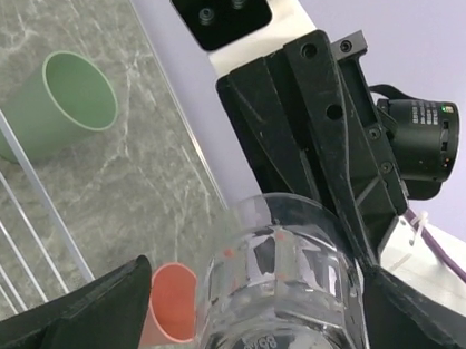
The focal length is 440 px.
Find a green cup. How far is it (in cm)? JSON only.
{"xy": [45, 125], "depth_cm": 43.3}
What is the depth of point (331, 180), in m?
0.18
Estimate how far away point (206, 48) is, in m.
0.22
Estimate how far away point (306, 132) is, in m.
0.20
